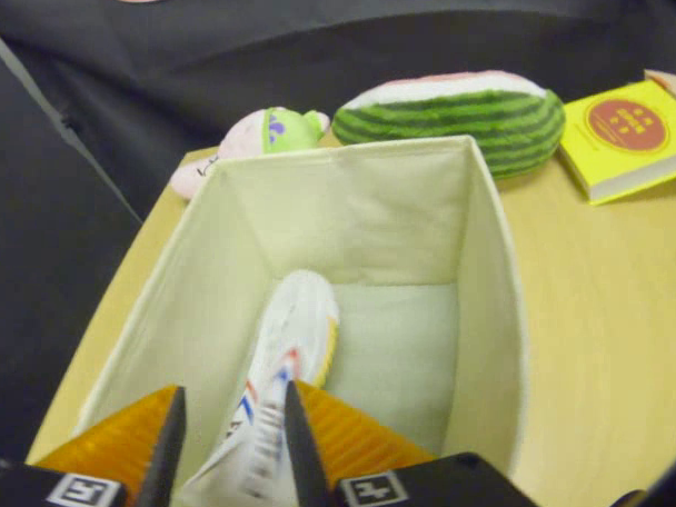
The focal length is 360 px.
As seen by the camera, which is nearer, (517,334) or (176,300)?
(517,334)

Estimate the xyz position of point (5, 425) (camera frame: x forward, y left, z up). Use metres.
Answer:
(0.384, 0.602, -0.417)

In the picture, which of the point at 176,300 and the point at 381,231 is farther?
the point at 381,231

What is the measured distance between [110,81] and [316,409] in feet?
2.516

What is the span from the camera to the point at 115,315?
358mm

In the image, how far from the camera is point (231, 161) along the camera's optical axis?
0.241m

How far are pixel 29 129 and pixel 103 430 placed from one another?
75.5 cm

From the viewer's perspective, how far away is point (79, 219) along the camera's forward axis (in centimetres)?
61.7

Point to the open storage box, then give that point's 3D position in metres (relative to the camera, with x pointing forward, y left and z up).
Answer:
[496,282], at (0.180, -0.088, -0.018)

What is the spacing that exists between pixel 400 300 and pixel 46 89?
0.873m

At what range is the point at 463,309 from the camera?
10.86 inches

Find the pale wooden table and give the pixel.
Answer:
(604,328)

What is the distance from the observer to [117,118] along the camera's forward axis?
61.1 cm

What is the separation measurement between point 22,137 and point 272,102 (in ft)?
1.699

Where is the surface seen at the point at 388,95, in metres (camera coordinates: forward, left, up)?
(0.352, -0.067, 0.192)

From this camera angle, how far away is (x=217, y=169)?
239mm

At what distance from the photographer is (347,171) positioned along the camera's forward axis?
0.243 m

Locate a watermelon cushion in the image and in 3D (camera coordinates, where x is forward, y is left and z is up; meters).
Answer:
[464, 111], at (0.332, -0.144, 0.162)

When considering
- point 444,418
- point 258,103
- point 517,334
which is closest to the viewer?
point 517,334

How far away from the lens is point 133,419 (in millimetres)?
96
